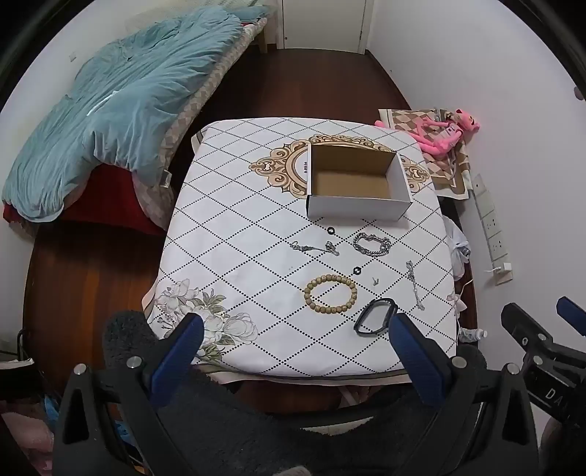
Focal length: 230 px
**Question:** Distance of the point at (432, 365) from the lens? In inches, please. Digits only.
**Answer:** 2.6

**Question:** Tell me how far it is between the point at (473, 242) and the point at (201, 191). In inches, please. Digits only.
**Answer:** 39.2

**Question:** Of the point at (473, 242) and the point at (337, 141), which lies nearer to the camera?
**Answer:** point at (337, 141)

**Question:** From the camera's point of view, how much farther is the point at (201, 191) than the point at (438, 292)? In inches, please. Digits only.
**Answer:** 3.0

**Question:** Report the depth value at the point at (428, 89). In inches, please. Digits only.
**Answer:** 34.6

